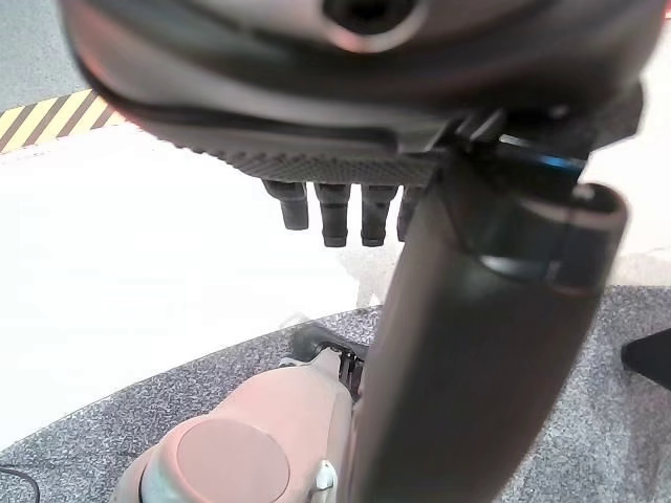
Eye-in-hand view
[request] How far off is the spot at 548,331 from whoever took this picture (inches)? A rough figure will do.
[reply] 2
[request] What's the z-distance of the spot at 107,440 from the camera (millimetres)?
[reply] 463
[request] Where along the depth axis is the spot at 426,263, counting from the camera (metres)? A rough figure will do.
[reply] 0.07
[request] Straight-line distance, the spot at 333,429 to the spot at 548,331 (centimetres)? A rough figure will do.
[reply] 20
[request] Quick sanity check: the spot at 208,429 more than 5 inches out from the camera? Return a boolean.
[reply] true
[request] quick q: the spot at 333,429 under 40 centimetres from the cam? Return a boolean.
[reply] true
